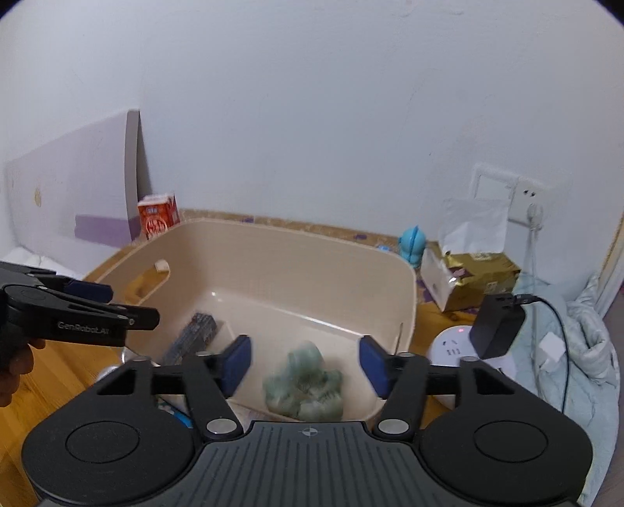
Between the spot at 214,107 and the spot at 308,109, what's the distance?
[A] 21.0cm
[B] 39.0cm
A
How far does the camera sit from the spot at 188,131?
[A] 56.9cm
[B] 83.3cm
A
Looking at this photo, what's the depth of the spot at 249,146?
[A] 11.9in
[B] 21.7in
B
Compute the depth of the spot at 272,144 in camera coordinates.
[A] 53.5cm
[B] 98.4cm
A
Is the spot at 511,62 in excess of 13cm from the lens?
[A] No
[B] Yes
B
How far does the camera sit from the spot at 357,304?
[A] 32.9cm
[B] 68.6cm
A
